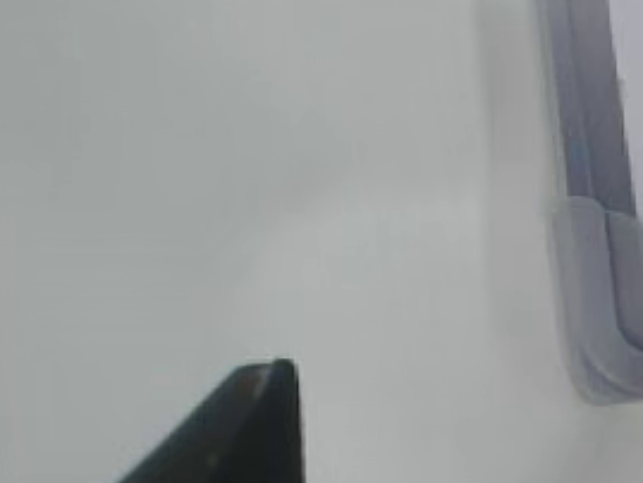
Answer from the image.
The point at (474, 10) sits 11.7 inches from the camera.
The point at (80, 170) and the point at (242, 362) are 2.5 inches apart.
Relative to the camera, the point at (80, 170) sits at a depth of 11.7 inches.
Ranking the point at (634, 285) and the point at (240, 412) by depth, the farther comes out as the point at (634, 285).
